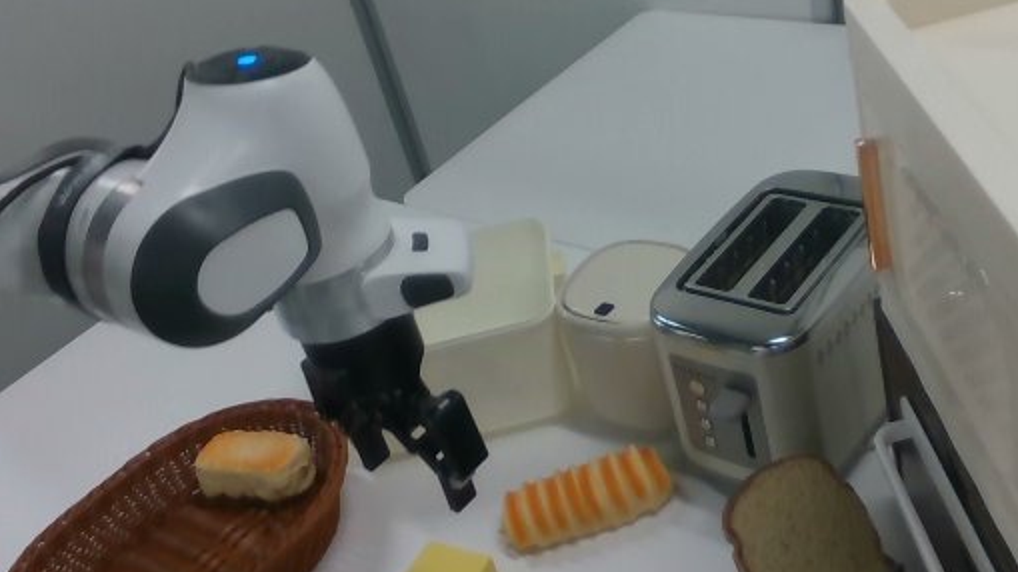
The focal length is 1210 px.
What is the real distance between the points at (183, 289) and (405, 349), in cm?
18.8
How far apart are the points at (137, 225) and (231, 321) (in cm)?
7.1
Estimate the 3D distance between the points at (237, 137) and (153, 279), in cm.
9.0
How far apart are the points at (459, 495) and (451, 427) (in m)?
0.071
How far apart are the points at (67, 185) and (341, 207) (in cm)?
15.2
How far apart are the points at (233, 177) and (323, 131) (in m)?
0.061
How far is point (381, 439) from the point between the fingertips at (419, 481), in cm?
4.7
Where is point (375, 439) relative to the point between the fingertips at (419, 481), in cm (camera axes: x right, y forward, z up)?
-3.5, 1.6, 2.8
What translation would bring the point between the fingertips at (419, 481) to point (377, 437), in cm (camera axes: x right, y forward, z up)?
-3.4, 1.8, 2.9
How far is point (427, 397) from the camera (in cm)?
81.1
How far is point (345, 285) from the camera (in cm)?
74.1
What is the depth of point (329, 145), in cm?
70.4
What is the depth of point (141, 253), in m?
0.634
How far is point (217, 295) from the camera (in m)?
0.651
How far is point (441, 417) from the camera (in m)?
0.792
